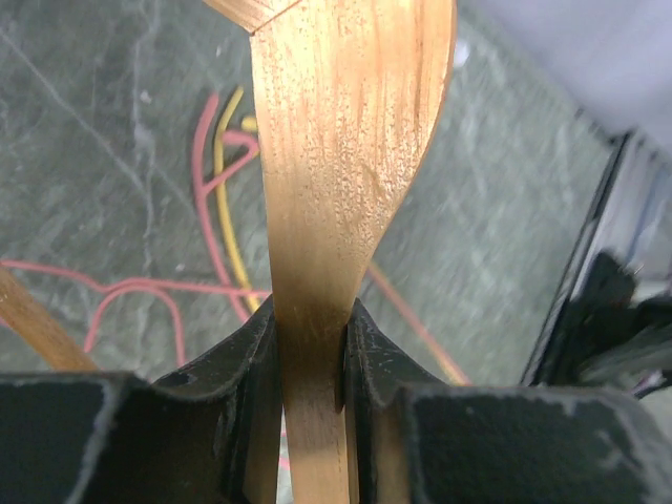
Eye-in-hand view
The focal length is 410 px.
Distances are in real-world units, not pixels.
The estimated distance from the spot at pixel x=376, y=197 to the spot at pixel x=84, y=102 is 31 cm.
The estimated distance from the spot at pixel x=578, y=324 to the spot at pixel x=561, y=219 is 13 cm.
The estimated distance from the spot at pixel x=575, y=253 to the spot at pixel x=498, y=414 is 54 cm.
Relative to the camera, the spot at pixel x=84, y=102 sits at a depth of 31 cm.
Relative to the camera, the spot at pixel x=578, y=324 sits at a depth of 46 cm.
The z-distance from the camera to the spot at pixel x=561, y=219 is 49 cm.
